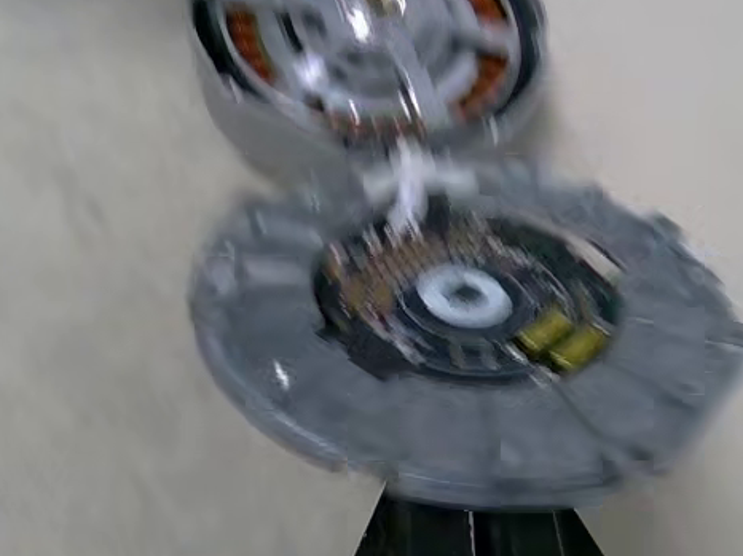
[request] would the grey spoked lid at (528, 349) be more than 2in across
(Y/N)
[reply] Y
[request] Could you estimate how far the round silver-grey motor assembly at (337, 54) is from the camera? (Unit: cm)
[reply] Approx. 15.2cm
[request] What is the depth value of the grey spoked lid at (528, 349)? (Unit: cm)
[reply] Approx. 9.6cm
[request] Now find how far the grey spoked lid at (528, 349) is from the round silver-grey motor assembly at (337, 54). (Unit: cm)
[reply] Approx. 9.6cm
